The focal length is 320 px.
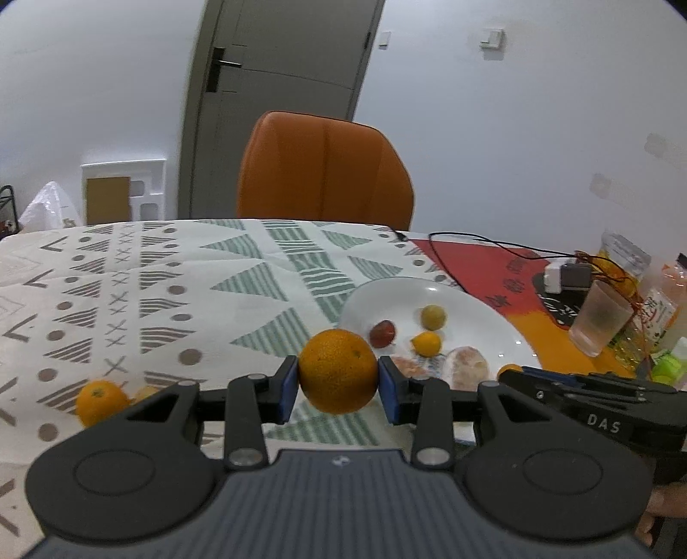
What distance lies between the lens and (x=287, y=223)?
49.4cm

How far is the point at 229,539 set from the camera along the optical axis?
37 mm

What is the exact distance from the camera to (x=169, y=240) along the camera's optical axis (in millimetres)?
373

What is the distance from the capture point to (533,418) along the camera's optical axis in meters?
0.073

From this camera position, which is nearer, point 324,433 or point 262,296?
point 324,433

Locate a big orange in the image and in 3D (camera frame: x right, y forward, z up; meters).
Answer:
[338,370], at (-0.001, 0.132, -0.035)

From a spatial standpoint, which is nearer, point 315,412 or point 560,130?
point 315,412

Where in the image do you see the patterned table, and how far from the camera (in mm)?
(128,279), 288 mm

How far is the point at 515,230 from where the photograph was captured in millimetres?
869

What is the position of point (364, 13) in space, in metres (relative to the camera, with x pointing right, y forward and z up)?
(0.128, 1.254, 1.485)

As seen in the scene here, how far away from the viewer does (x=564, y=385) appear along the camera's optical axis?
0.163 meters

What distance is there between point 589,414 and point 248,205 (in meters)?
0.629

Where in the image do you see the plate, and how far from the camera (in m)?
[485,316], 0.338 m

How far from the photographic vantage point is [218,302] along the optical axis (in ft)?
0.972

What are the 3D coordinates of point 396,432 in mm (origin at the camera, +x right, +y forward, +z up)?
(42, 224, -111)

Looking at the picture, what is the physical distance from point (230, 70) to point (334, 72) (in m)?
0.546

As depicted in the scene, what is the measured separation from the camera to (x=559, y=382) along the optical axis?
0.164 m

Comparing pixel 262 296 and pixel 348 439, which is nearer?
pixel 348 439

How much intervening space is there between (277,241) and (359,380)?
0.326 metres

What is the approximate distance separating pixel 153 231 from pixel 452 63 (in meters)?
1.199
